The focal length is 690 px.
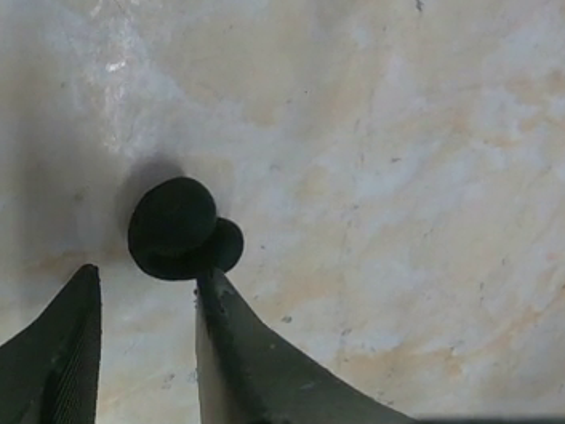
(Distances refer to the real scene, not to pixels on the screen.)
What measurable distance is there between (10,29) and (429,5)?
0.097 metres

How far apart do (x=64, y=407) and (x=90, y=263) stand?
0.069 m

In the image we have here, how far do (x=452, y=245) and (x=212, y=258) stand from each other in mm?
83

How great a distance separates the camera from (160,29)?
134 mm

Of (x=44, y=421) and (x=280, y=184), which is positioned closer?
(x=44, y=421)

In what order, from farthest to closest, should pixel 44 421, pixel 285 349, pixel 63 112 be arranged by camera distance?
pixel 63 112 > pixel 285 349 > pixel 44 421

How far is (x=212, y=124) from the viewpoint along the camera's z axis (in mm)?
149

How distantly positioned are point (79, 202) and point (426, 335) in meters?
0.122

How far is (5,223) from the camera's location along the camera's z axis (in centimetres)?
13.3

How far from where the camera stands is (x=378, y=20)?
161 mm

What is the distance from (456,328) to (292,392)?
0.495 feet

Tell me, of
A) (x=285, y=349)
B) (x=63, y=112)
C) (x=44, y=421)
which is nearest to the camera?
(x=44, y=421)

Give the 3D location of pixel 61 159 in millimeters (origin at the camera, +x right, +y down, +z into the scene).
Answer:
(-44, -11, 133)

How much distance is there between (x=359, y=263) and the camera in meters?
0.191

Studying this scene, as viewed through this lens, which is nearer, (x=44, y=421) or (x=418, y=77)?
(x=44, y=421)

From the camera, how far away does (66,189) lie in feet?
0.448

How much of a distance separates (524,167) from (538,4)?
46 mm

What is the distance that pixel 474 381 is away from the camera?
0.243 m

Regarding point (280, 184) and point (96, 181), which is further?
point (280, 184)

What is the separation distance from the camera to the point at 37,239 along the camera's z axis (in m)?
0.138

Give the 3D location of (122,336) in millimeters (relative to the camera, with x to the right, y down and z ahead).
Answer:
(-38, 30, 160)

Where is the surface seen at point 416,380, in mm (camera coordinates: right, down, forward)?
(40, 52, 227)

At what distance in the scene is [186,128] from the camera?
0.146 metres
